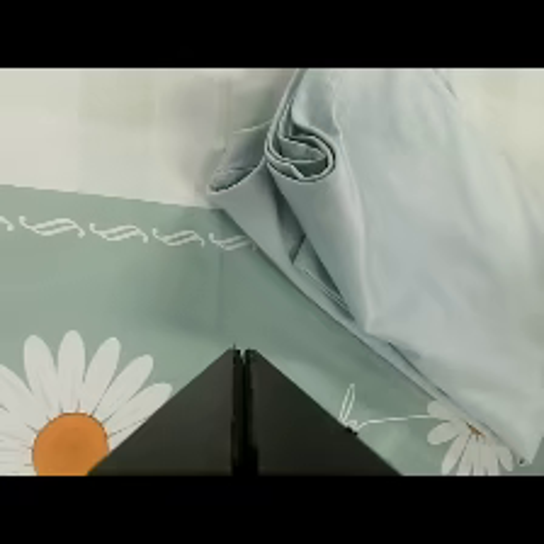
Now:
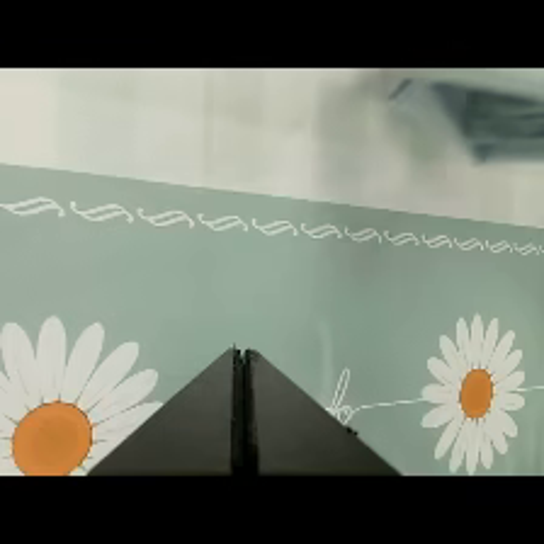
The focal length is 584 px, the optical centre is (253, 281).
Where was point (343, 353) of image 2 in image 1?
[349, 369]
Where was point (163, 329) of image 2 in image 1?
[176, 343]
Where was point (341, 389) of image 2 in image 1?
[348, 403]
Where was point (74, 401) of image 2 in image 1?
[91, 412]
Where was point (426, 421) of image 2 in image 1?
[431, 437]
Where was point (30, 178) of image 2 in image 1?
[53, 201]
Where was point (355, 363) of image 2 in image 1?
[361, 378]
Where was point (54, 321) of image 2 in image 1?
[74, 336]
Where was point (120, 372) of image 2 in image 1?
[135, 385]
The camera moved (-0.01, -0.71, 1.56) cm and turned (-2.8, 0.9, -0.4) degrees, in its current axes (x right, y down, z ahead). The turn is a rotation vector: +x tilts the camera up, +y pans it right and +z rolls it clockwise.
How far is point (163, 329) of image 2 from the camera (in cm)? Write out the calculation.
In image 1: (176, 343)
Lens distortion: small
Without the rotation = (176, 343) rotated by (2.8, -0.9, 0.4) degrees = (167, 314)
Shift in y = 314 - 329 = -15 px
Pixels from centre = 314 - 281 = 33 px
Depth = (focal length * move down - pixels from centre * move ahead) / shift = (584 * (-0.71) - 33 * 1.56) / (-15) = (-414.64 - 51.48) / (-15) = -466.12 / (-15) = 31.1 cm
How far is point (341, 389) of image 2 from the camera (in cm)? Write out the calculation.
In image 1: (348, 403)
Lens distortion: small
Without the rotation = (348, 403) rotated by (2.8, -0.9, 0.4) degrees = (337, 374)
Shift in y = 374 - 389 = -15 px
Pixels from centre = 374 - 281 = 93 px
Depth = (focal length * move down - pixels from centre * move ahead) / shift = (584 * (-0.71) - 93 * 1.56) / (-15) = (-414.64 - 145.08) / (-15) = -559.72 / (-15) = 37.3 cm
